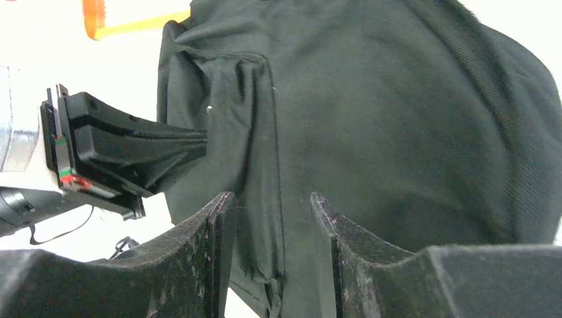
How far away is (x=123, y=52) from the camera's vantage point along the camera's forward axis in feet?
1.90

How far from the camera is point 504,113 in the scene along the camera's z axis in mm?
160

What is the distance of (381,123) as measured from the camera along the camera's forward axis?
0.663 feet

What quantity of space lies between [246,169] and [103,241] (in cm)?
59.2

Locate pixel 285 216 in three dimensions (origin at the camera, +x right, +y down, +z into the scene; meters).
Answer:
(0.003, 0.053, 0.274)

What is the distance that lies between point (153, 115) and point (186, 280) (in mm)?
518

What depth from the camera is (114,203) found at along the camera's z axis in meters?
0.22

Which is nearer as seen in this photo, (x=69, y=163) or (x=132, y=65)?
(x=69, y=163)

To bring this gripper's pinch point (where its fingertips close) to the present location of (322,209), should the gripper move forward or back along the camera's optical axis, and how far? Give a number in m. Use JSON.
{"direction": "back", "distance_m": 0.036}

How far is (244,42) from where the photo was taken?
0.860 ft

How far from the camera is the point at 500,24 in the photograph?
202 millimetres

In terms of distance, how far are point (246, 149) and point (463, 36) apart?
0.18 m

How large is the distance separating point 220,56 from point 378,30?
0.15 metres

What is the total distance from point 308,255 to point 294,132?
4.67 inches

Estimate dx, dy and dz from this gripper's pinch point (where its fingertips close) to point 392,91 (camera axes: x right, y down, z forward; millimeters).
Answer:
(81, -67, 48)

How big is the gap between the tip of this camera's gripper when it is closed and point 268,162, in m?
0.12

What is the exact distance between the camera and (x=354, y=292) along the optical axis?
0.06 metres

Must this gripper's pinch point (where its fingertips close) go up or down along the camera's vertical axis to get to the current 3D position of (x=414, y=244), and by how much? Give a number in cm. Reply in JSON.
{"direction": "down", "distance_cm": 4.0}

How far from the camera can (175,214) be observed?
1.129 ft

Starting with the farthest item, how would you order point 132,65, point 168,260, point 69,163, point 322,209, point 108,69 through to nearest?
point 108,69
point 132,65
point 69,163
point 322,209
point 168,260

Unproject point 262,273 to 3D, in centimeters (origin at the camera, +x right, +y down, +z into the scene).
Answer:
(-2.1, 12.1, 30.7)

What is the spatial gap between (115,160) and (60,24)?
0.63 metres

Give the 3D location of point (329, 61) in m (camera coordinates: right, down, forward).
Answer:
(0.035, -0.075, 0.218)

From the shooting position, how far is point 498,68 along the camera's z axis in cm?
15.8

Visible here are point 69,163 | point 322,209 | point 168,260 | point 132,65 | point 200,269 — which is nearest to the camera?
point 168,260

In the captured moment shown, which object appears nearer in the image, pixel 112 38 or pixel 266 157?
pixel 266 157
